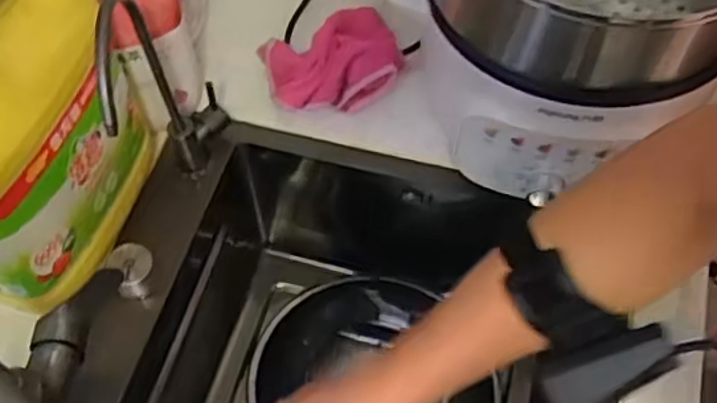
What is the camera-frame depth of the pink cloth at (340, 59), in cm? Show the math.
Edges: (271, 93), (396, 38)
Actual size across the line of sight ≈ 13.9 cm
Size in the image = sqrt((396 - 271)^2 + (93 - 38)^2) = 137 px
Focal length ≈ 740 px
Depth = focal length * actual size / size in the image = 740 * 13.9 / 137 = 75.1 cm
